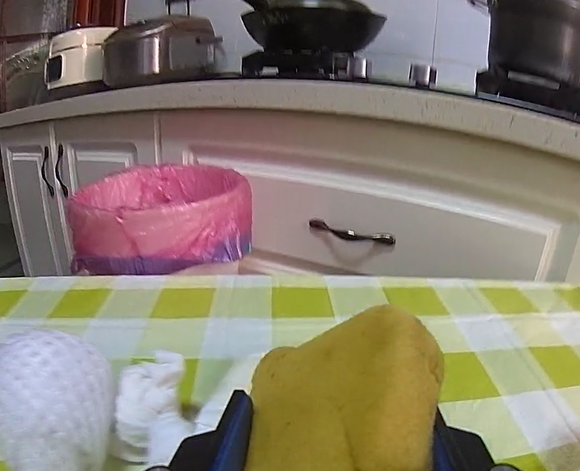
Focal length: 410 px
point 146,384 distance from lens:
21.2 centimeters
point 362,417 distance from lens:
9.4 centimeters
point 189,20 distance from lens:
99.8 centimeters
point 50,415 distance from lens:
15.6 centimeters
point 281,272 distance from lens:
66.0 centimeters
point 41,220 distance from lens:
100.0 centimeters
